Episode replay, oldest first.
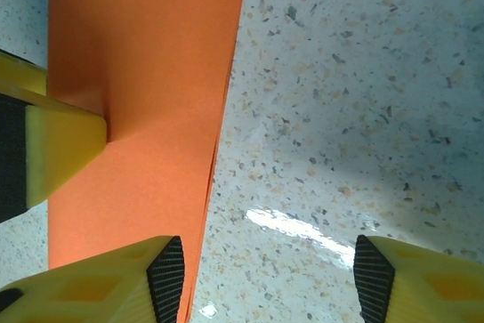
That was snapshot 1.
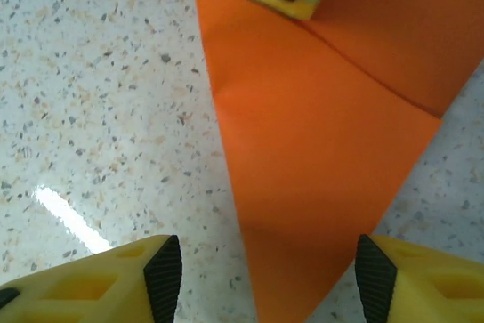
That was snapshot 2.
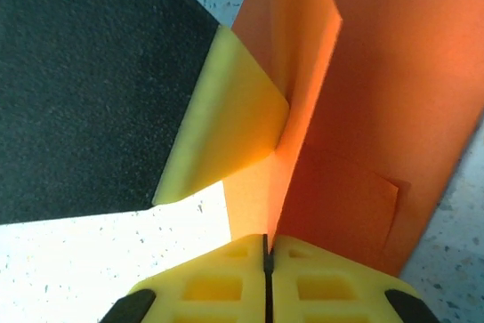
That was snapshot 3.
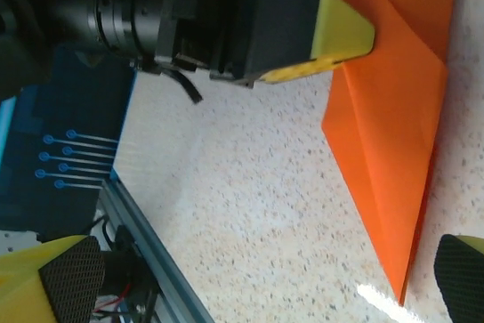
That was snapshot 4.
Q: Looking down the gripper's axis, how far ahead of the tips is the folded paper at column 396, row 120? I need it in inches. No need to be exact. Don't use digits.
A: four inches
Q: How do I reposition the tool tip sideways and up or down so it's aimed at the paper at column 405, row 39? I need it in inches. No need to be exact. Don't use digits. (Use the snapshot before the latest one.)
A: one inch right, then two inches up
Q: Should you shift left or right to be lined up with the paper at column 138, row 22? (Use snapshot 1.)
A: left
